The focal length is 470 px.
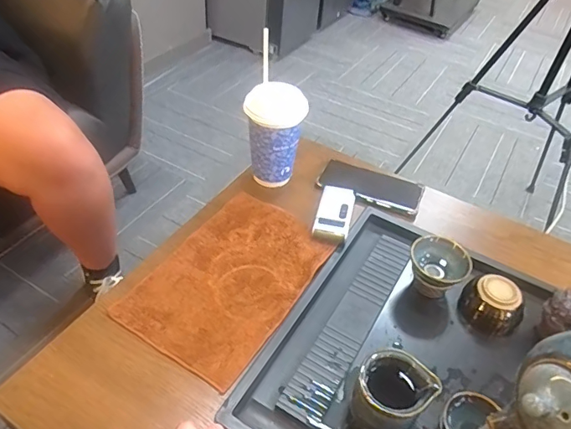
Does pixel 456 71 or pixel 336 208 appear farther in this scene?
pixel 456 71

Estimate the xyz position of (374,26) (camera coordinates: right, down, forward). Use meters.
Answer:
(0.472, -0.996, 2.471)

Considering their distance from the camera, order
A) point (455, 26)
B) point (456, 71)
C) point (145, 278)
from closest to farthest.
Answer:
1. point (145, 278)
2. point (456, 71)
3. point (455, 26)

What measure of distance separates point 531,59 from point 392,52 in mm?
725

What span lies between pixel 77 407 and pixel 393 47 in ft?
7.33

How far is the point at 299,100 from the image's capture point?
26.01 inches

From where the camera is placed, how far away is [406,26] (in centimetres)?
251.0

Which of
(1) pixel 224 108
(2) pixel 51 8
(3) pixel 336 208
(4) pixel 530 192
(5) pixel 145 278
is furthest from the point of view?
(1) pixel 224 108

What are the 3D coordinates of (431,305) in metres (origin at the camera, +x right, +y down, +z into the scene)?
(0.190, 0.118, 0.607)

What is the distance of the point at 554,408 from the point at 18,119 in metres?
0.84

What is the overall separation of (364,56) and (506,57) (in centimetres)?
73.2

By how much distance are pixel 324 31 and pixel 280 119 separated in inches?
73.86

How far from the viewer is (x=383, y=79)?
6.790ft

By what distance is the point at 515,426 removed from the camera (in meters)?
0.33

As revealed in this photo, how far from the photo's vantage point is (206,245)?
2.051ft

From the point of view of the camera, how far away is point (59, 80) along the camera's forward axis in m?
1.14

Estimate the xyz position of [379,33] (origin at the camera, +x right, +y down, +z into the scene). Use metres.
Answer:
(0.491, -0.945, 2.432)

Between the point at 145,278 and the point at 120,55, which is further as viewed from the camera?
the point at 120,55

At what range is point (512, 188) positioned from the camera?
1590mm

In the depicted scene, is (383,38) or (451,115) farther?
(383,38)

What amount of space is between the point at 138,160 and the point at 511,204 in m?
1.23

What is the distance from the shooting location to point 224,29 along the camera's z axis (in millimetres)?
2129

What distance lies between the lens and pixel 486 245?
68.5 cm
